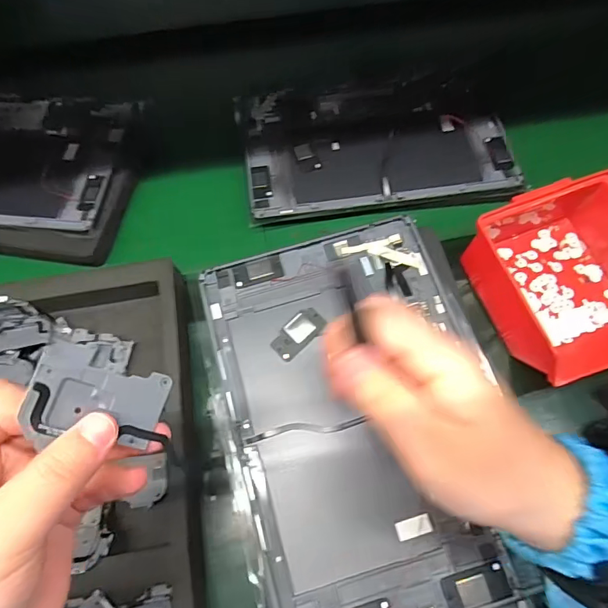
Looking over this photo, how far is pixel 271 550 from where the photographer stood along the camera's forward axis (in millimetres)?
274

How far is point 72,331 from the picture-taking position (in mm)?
363

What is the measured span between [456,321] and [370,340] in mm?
155

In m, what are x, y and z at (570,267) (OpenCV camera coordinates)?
(0.227, -0.031, 0.389)

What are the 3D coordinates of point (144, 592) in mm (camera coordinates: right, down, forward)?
(-103, 186, 295)

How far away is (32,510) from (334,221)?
328 mm

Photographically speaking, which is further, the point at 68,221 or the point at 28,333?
the point at 68,221

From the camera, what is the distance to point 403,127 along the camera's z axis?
17.48 inches

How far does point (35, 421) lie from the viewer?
16.7cm

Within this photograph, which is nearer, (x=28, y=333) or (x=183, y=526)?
(x=183, y=526)

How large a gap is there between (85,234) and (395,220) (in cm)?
26.5

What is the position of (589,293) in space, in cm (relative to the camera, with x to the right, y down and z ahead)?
(23.9, -0.9, 38.3)

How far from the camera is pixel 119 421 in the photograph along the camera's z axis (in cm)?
18.1

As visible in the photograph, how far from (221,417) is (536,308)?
0.876 feet

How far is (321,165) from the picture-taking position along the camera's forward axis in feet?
1.431

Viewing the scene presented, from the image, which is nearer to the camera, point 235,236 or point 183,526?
point 183,526

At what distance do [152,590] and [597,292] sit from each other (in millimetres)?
405

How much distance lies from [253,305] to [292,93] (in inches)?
10.40

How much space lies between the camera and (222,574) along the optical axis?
12.61 inches

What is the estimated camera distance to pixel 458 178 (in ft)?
1.393

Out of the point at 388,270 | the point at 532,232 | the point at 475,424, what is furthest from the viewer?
the point at 532,232

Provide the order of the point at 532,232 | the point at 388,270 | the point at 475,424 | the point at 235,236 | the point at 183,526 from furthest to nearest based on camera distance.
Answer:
the point at 235,236 → the point at 532,232 → the point at 388,270 → the point at 183,526 → the point at 475,424

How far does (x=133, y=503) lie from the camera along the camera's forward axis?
31.3 centimetres
